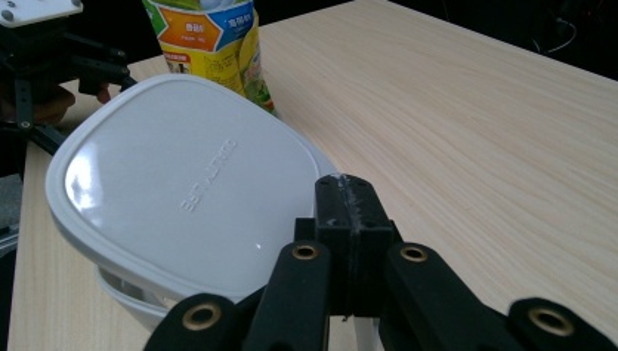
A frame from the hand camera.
Question: What's the range from the camera to the spot at column 93, row 88?
Answer: About 32.6 cm from the camera.

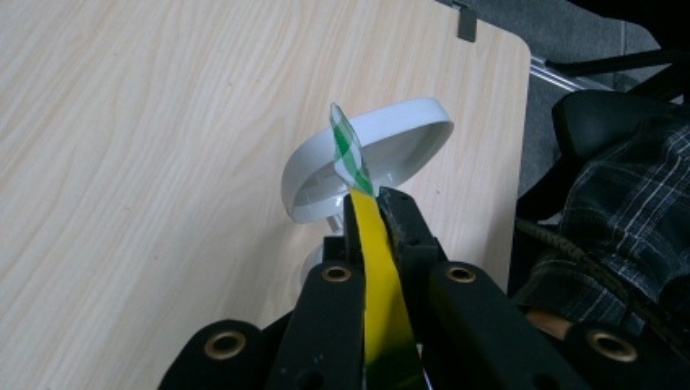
Question: What's the range from the camera to the spot at column 126, row 82?
Answer: About 29.8 cm from the camera.

